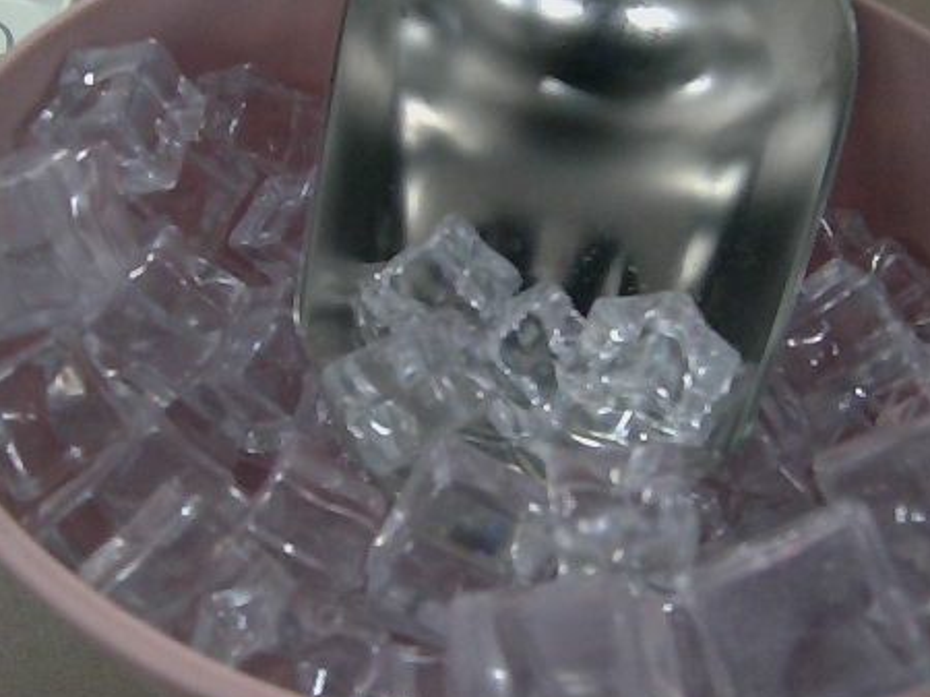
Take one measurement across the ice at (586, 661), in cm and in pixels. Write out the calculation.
Actual size ≈ 3.0 cm
Opposite edges: (445, 665), (674, 659)
Apparent size = √((674 − 445)² + (665 − 659)²) = 229 px
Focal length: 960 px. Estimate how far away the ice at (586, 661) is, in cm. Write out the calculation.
Depth = focal length × actual size / apparent size = 960 × 3.0 / 229 = 12.6 cm
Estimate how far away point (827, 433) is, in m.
0.182
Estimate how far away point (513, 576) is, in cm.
15.1
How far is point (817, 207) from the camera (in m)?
0.193
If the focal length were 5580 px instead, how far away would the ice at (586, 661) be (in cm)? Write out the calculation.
Depth = focal length × actual size / apparent size = 5580 × 3.0 / 229 = 73.1 cm
